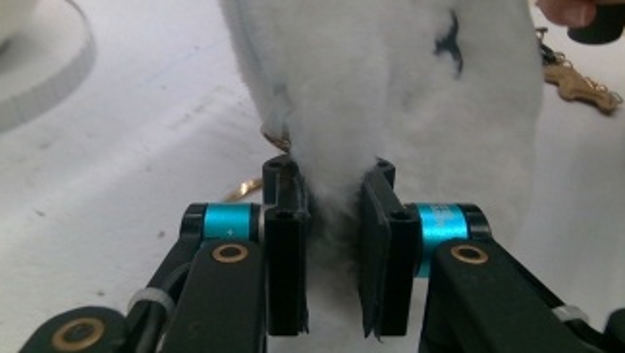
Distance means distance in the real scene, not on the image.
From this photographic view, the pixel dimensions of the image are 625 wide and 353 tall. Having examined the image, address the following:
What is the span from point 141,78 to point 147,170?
7.9 centimetres

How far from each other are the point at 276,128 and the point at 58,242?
9.8cm

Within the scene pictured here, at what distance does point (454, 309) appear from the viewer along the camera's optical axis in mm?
67

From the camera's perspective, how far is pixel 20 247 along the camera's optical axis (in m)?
0.145

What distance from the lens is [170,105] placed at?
222mm

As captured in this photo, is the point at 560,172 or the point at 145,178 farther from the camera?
the point at 560,172

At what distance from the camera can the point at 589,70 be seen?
13.98 inches

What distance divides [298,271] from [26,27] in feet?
0.788

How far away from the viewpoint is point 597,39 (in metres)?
0.218

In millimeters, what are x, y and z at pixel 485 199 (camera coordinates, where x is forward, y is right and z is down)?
(165, 66, 9)

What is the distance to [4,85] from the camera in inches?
7.45

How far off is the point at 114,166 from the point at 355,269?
0.419 feet

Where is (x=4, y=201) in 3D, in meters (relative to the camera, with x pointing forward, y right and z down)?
(0.158, -0.122, 0.010)

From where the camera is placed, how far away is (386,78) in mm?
121

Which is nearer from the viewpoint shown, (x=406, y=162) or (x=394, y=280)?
(x=394, y=280)

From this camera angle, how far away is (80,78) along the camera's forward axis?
0.721 ft

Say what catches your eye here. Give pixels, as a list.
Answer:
- small gold ring (251, 188)
- plush (380, 60)

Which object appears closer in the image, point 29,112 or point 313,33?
point 313,33
